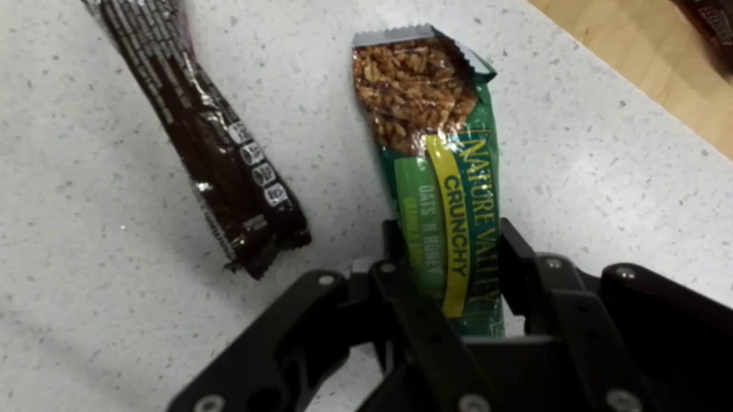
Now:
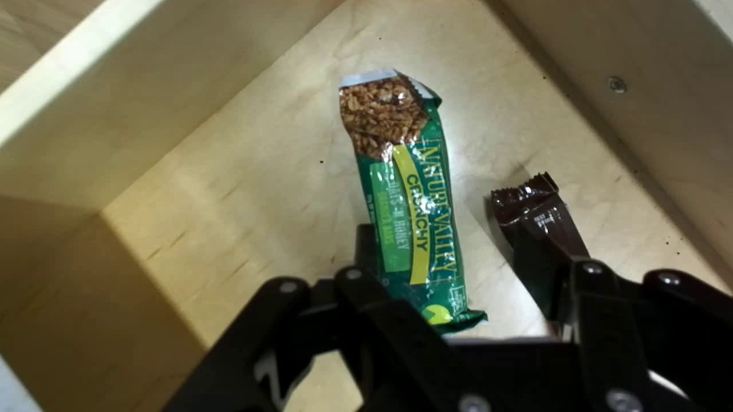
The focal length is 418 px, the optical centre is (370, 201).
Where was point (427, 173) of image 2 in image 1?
moved
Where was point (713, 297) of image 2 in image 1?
on the gripper
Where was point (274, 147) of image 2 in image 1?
out of view
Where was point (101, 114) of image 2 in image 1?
out of view
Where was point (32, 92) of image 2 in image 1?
out of view
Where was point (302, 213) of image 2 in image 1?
out of view
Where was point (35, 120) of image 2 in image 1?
out of view
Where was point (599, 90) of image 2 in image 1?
out of view
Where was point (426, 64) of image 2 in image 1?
out of view
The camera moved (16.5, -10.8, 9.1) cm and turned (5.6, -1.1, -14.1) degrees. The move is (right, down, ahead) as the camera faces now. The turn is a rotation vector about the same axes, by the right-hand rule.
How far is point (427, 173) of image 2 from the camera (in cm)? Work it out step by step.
In image 1: it moved, so can't triangulate
Depth ≈ 19.7 cm
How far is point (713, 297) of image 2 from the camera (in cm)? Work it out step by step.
In image 1: it moves with the camera, so can't triangulate
Depth ≈ 10.7 cm
